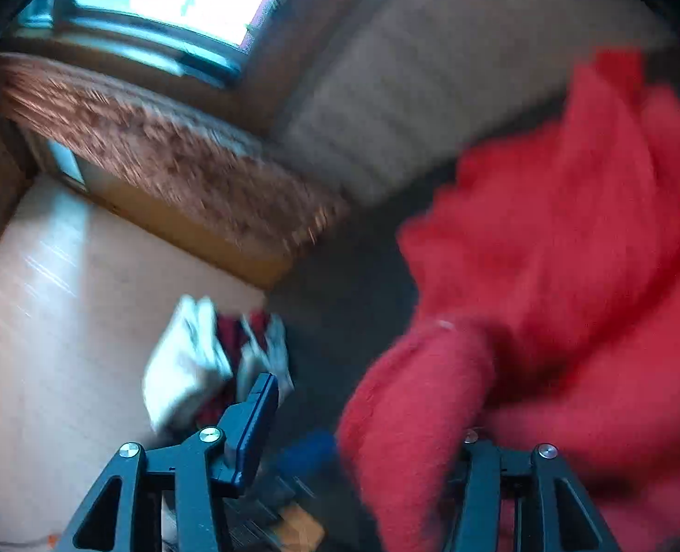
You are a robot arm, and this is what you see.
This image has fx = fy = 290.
<question>Relative to the camera, is the surface at 364,135 nearer than the surface at 419,99? Reply YES or NO.</question>
<answer>NO.</answer>
<question>Relative to the camera, is the surface at 131,421 nearer than the surface at 245,506? Reply YES or NO.</question>
<answer>NO.</answer>
<question>Relative to the camera, is the surface at 320,379 nearer than the surface at 183,519? Reply YES or NO.</question>
<answer>NO.</answer>
<question>Work out how far the surface at 490,101 is from the camera's viewpoint.</question>
<answer>Approx. 47.8 cm.</answer>
<question>Please give distance of the surface at 183,519 from the surface at 490,101.</question>
<answer>Approx. 71.9 cm.</answer>
<question>Could you tell me how far apart the surface at 419,99 and the surface at 320,379 really are?</question>
<answer>Approx. 61.7 cm.</answer>
<question>What distance is there between the surface at 245,506 and the surface at 131,421?</question>
<answer>Approx. 163.5 cm.</answer>
